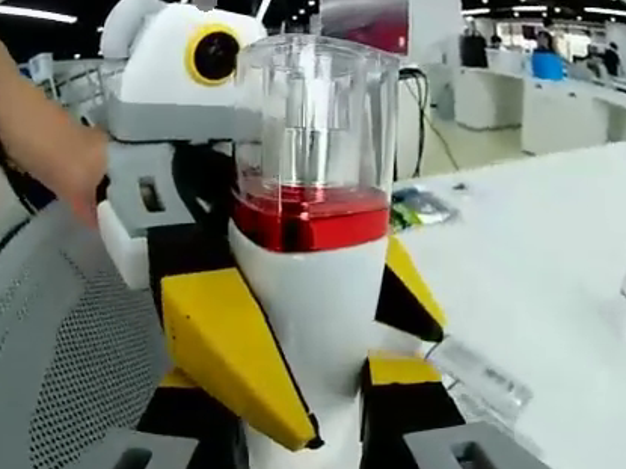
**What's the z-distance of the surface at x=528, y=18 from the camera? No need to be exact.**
About 367 cm

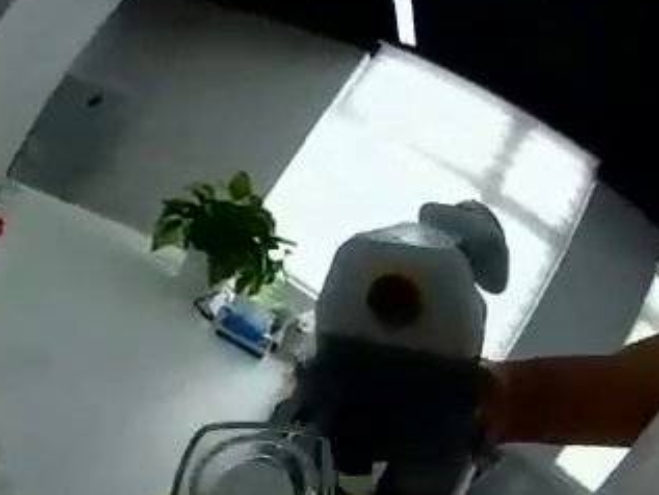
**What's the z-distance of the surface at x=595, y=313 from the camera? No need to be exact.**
About 238 cm

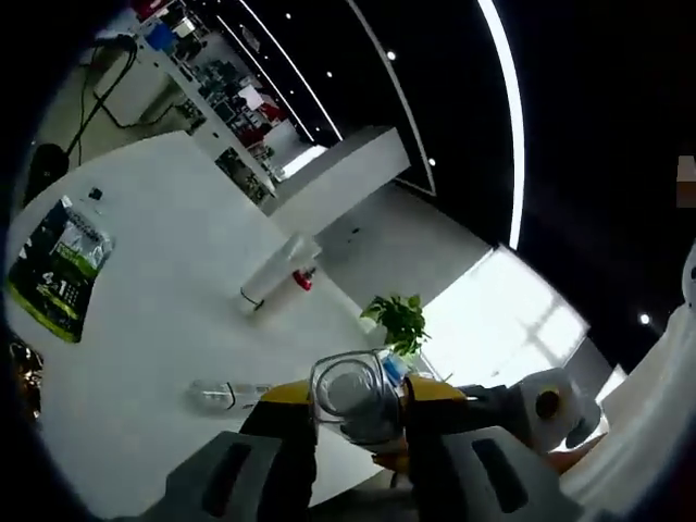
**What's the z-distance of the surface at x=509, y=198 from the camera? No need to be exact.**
About 218 cm

